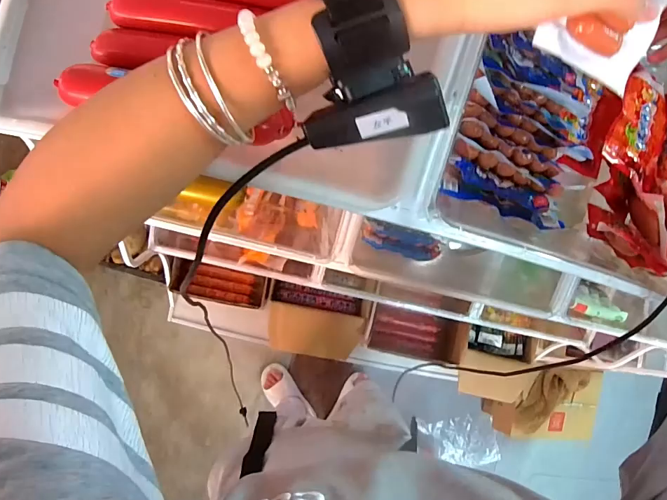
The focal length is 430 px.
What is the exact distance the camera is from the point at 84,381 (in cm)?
16.3

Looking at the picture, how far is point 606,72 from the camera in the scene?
0.177m

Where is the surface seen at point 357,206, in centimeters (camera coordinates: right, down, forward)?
(1.3, -2.5, 24.5)

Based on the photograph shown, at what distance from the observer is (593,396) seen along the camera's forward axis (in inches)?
44.43

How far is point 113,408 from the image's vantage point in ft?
0.615

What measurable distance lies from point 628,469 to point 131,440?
38.6cm

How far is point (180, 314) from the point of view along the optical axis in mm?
944

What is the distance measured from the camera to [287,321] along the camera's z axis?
897 millimetres

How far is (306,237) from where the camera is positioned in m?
0.773

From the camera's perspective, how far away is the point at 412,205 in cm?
24.9

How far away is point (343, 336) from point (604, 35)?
0.828m

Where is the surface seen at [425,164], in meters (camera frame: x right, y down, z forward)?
(0.052, -0.050, 0.240)

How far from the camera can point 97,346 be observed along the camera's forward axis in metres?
0.184

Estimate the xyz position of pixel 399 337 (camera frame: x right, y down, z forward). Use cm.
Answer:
(14.5, 19.6, 94.3)
